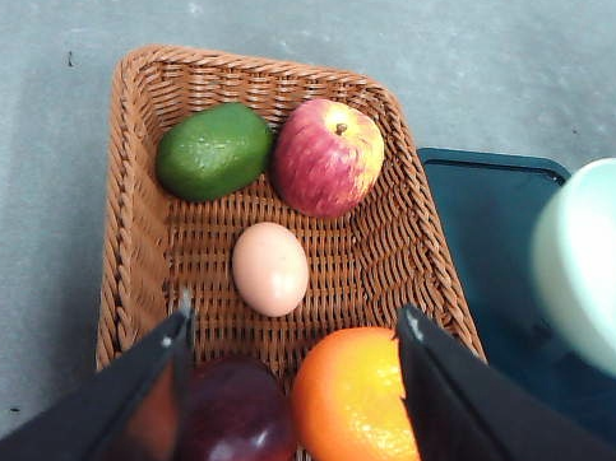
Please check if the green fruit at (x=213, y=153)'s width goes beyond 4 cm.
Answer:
Yes.
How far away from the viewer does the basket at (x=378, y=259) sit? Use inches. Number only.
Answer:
15.0
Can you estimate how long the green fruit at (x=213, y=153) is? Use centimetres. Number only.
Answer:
7.6
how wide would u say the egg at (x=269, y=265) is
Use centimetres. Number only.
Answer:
4.4
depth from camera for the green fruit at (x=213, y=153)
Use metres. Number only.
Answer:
0.345
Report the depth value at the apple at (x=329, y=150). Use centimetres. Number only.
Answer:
35.1
